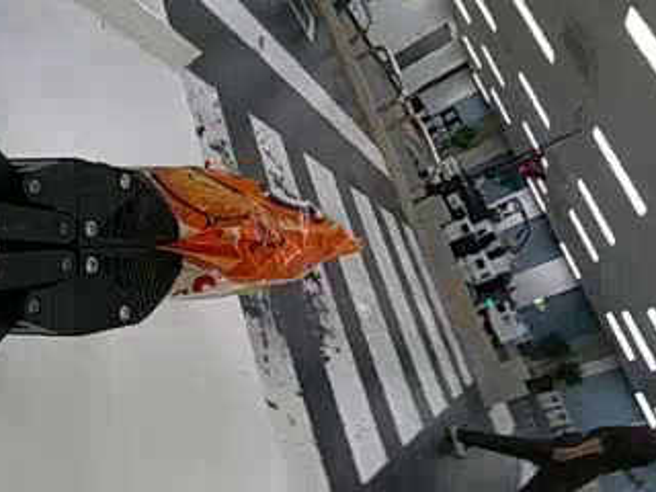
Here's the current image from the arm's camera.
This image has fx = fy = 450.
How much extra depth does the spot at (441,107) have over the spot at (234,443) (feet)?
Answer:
About 42.6 feet
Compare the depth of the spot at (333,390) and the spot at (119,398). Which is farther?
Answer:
The spot at (333,390)
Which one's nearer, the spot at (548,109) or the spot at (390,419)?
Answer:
The spot at (390,419)
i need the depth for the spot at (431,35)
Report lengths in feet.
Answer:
About 41.4 feet
